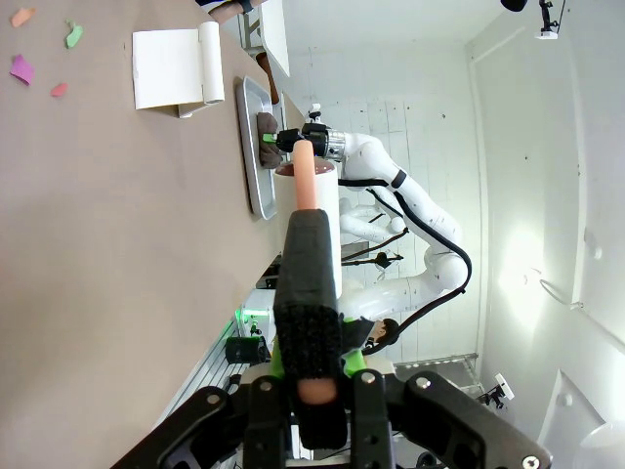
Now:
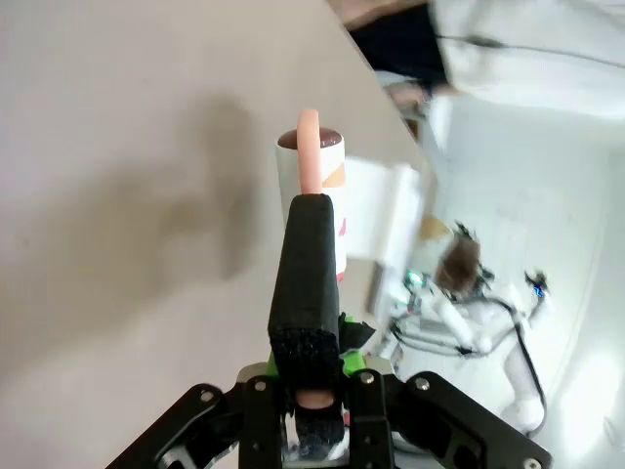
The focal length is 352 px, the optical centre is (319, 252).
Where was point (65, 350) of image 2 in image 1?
out of view
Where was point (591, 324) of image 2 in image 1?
[495, 205]
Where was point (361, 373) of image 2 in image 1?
on the gripper
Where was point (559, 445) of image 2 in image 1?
[507, 322]
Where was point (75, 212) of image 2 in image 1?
out of view
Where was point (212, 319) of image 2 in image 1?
[66, 148]
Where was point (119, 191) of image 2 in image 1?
out of view
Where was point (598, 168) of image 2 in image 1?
[459, 64]
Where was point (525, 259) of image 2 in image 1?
[412, 166]
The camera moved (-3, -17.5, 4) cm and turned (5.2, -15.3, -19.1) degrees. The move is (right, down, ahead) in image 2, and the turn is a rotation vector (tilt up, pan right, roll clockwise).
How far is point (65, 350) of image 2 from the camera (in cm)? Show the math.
Same point in image 1: out of view, so can't triangulate
Depth by eye ≈ 14.3 cm
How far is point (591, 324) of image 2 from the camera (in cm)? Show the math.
Same point in image 1: (495, 205)
Lens distortion: too large to triangulate
Depth by eye ≈ 295.5 cm
